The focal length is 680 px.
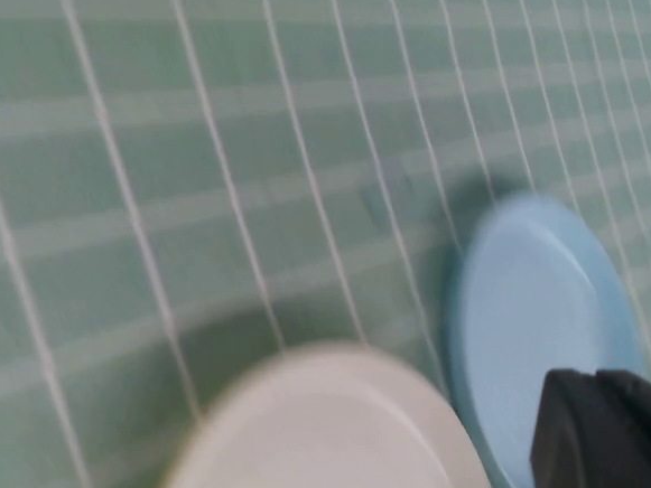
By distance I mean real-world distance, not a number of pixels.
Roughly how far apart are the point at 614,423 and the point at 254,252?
231mm

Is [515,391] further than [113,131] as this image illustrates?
Yes

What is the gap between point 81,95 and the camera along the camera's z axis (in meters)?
0.28

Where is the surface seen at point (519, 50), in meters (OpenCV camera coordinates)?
(0.136, -0.136, 0.481)

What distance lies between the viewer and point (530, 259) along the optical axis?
1.443 feet

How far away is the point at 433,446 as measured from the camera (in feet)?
1.12

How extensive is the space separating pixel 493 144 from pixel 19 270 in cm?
29.9

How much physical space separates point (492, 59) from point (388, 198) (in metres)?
0.15

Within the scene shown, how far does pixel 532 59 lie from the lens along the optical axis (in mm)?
490

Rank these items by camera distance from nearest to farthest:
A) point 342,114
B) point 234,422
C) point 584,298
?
1. point 234,422
2. point 342,114
3. point 584,298

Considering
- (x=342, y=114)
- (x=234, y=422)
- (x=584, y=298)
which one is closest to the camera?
(x=234, y=422)

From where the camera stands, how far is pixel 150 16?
1.005 ft

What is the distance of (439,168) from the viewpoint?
1.316 ft

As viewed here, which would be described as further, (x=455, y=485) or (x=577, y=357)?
(x=577, y=357)

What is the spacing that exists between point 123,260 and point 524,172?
11.29 inches

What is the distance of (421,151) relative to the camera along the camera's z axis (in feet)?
1.29

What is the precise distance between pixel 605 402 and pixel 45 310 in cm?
21.2

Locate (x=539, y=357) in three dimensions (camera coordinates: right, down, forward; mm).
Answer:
(133, 71, 423)

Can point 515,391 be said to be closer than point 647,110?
Yes

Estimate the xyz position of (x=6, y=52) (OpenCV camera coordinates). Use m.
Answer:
(-0.122, -0.074, 0.265)

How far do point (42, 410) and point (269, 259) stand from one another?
0.12m

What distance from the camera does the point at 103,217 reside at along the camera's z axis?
0.27 meters

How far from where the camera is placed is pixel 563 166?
1.599 feet
